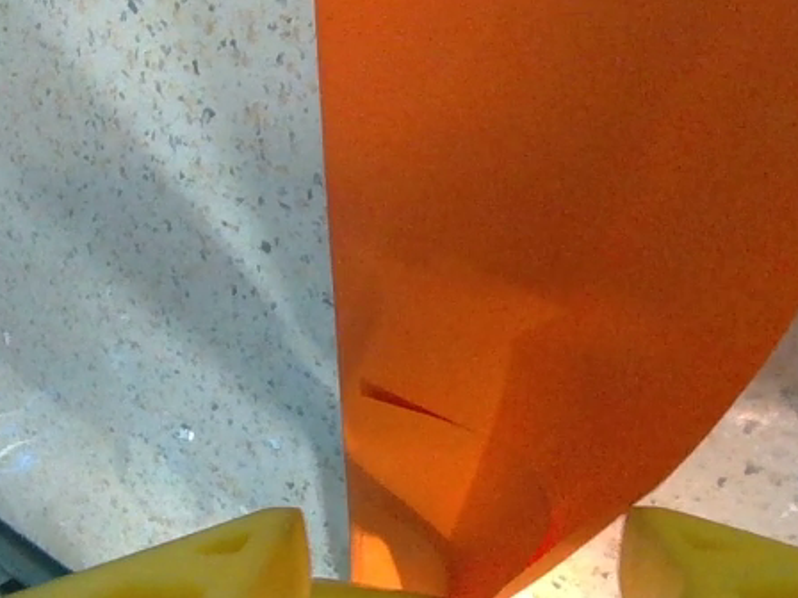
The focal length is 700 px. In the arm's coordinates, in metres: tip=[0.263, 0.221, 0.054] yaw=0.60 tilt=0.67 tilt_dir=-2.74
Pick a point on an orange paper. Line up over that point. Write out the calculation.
Orange paper: at (618, 77)
Going straight down, the gripper lands at: (617, 408)
Offset right in the image ≈ -0.002 m
Offset up in the image ≈ 0.059 m
Image right, in the arm's axes = (cos(yaw), sin(yaw)) = (cos(0.60), sin(0.60)) = (0.825, 0.565)
Image up, in the arm's axes = (-sin(yaw), cos(yaw)) = (-0.565, 0.825)
Move = offset right × image right + offset up × image up = -0.002 × (0.825, 0.565) + 0.059 × (-0.565, 0.825) = (-0.035, 0.048) m
Target = tip + move = (0.263, 0.221) + (-0.035, 0.048) = (0.228, 0.269) m
Length of the move = √((-0.035)² + 0.048²) = 0.059 m
Lined up before moving (within 0.02 m)? 0.059 ≥ 0.02, so no
